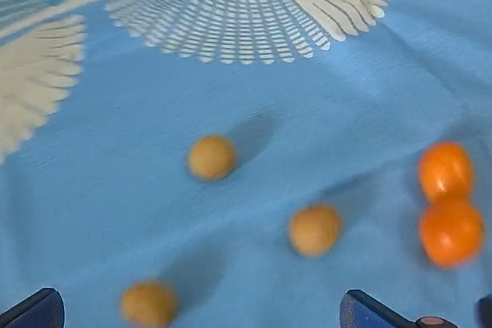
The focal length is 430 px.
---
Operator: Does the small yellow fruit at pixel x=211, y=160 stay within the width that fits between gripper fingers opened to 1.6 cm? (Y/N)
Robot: N
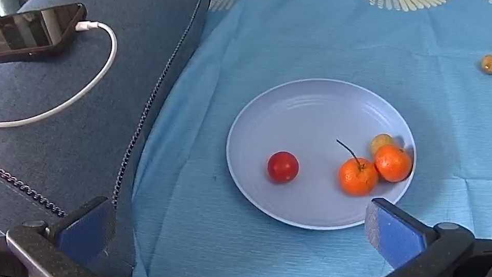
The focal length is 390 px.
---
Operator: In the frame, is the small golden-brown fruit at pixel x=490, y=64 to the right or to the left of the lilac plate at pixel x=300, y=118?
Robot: right
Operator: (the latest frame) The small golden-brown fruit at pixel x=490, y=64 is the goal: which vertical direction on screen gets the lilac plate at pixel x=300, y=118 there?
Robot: up
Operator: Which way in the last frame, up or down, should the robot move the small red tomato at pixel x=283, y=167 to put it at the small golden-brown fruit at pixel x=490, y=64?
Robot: up
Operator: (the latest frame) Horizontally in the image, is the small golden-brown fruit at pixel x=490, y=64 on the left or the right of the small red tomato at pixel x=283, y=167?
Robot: right
